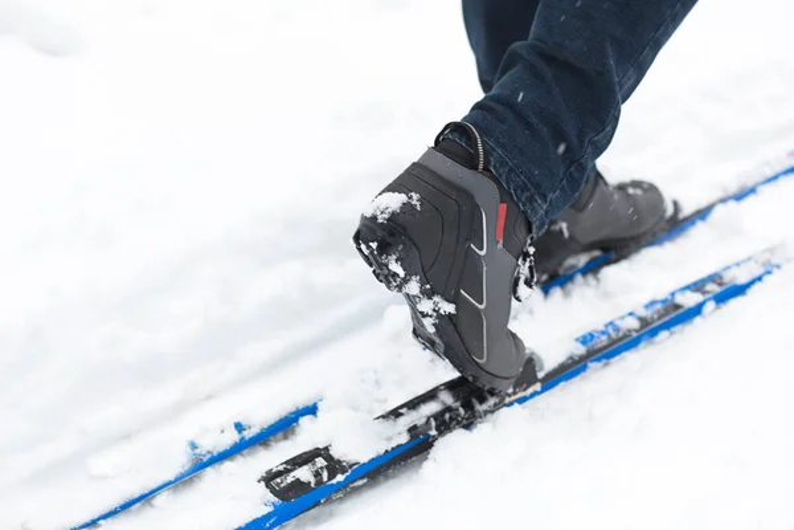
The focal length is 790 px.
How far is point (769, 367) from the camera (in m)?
1.08
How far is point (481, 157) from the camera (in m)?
0.81
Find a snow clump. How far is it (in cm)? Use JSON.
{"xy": [391, 204], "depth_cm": 80.5}
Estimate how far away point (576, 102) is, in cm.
83.6
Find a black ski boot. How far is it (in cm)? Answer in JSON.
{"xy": [454, 259], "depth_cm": 85.4}
